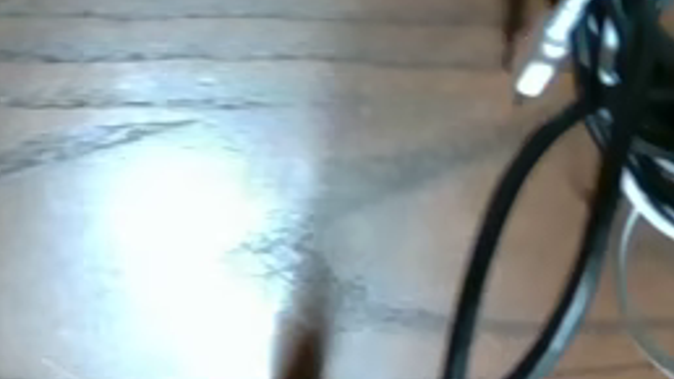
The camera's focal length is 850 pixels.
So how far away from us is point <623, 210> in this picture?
The camera is 22.2 cm from point <623, 210>.
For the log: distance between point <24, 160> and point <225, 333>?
About 6.5 cm apart.
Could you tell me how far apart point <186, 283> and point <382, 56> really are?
7.0 cm or so.
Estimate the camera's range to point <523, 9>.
18.8 cm, roughly.
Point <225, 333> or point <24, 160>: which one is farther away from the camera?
Point <225, 333> is deeper.
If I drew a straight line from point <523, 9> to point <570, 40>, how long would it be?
roughly 1.3 cm
